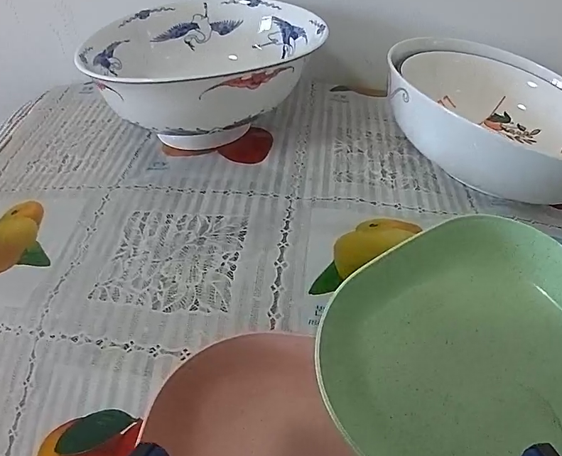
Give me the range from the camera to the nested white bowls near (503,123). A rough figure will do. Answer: approx. 349 mm
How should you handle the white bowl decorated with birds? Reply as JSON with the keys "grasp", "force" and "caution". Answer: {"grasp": "pinch the rim with one finger inside and one outside", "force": "gentle but firm", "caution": "it looks like breakable ceramic, so lift it level, avoid knocking it against other dishes and set it down softly"}
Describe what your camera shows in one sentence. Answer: Several bowls and plates, including a decorated white bowl, a pair of stacked white bowls, and pink and green dishes, sit on a fruit-patterned tablecloth against a pale wall.
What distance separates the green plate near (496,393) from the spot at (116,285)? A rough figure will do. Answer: approx. 197 mm
